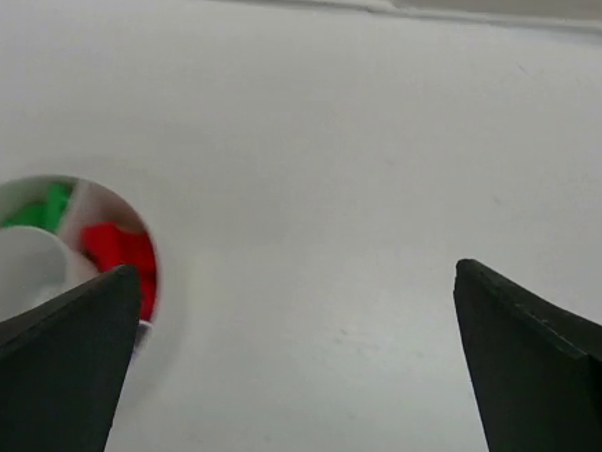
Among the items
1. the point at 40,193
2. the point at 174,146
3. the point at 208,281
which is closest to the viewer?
the point at 40,193

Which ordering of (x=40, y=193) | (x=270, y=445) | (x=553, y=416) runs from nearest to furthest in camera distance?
(x=553, y=416) → (x=40, y=193) → (x=270, y=445)

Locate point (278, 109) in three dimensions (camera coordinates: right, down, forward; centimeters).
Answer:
(-1.9, -9.9, 46.1)

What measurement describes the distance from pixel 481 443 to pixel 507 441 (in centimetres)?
30.3

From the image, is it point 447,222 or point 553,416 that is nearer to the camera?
point 553,416

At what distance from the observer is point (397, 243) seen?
0.425 metres

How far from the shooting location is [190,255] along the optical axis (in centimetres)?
42.0

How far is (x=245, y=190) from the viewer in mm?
437

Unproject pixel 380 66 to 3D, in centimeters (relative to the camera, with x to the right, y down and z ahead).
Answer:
(7.1, -14.2, 47.7)

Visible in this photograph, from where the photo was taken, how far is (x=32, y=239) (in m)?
0.309

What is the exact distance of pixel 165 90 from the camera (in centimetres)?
46.5

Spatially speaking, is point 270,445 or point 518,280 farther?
point 518,280

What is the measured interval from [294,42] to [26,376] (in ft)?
1.434

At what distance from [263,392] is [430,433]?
0.120 metres

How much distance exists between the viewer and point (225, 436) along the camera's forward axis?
38.0 centimetres

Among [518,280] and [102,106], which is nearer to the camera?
[518,280]

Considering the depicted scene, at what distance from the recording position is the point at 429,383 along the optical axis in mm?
392

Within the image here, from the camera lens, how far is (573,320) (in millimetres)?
97

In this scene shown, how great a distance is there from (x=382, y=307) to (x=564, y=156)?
20.6 cm

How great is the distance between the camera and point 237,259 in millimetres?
419

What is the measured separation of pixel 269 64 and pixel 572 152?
27.2cm

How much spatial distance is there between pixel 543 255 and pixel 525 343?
14.13 inches

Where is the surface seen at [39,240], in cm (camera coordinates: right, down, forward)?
(-14.7, 0.8, 30.9)
